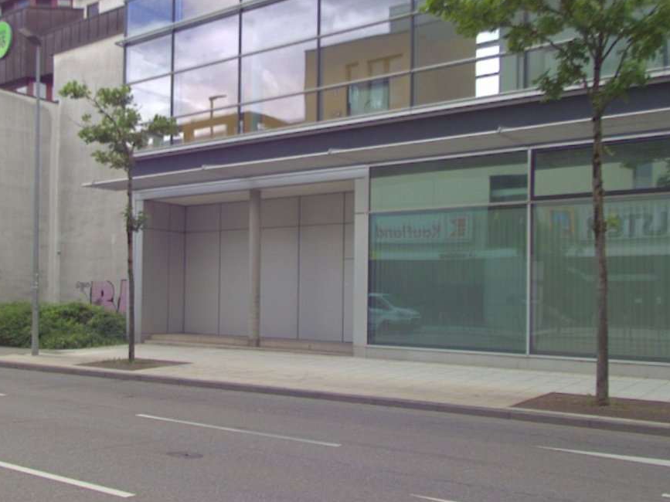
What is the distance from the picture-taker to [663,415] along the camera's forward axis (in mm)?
10079

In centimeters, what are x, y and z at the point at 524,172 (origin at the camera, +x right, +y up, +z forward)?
(367, 150, 1642)

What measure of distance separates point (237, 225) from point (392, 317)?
6581 millimetres

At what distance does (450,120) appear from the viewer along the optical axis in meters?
17.2

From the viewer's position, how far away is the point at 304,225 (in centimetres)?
2123

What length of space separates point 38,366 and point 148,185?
7310 mm

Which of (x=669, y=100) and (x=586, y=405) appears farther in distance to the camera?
(x=669, y=100)

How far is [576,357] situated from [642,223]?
2.67 m

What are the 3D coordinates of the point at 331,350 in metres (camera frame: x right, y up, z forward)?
(-0.12, -2.27, 18.39)

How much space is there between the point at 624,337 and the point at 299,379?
6324 millimetres

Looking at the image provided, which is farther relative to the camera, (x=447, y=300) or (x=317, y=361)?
(x=447, y=300)

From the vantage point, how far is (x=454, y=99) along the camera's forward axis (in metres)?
17.0

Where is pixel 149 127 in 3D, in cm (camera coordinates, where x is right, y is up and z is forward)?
(-442, 289, 1801)

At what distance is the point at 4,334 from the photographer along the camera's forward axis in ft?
70.4

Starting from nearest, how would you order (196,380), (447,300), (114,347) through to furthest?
(196,380) → (447,300) → (114,347)

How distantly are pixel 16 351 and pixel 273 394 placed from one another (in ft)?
31.2

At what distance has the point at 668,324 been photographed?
15033 millimetres

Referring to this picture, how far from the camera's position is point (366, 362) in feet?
52.6

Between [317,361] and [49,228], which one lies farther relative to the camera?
[49,228]

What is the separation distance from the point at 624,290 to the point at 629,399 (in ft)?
15.1

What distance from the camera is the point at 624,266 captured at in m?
15.5

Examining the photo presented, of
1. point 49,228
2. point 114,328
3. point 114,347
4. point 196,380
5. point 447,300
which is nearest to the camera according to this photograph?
point 196,380

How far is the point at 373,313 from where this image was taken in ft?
59.2
